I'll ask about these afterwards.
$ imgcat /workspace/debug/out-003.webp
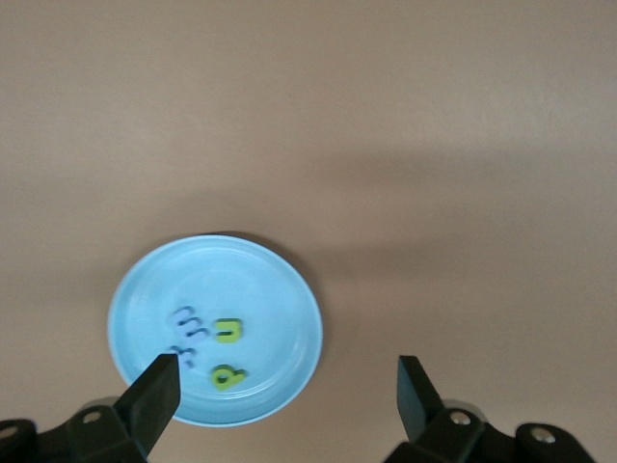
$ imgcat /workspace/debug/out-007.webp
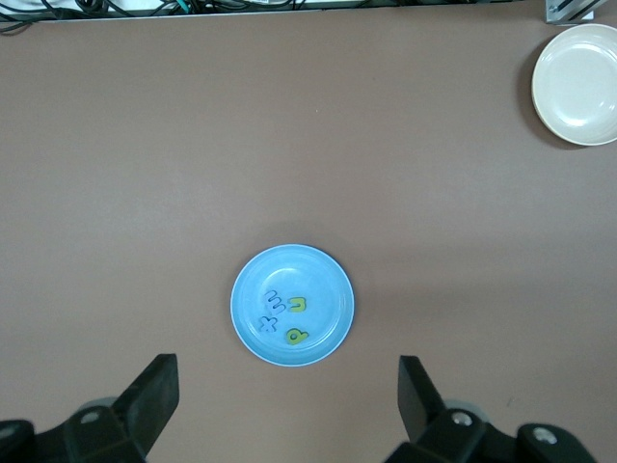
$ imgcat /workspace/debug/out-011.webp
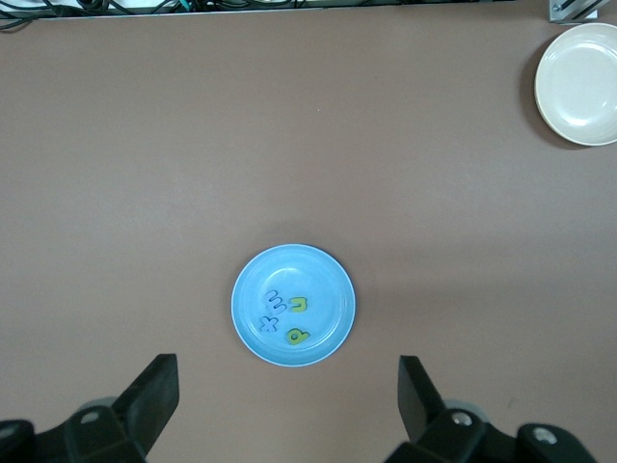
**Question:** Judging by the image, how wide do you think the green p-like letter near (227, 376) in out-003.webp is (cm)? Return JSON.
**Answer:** {"result_cm": 2.9}

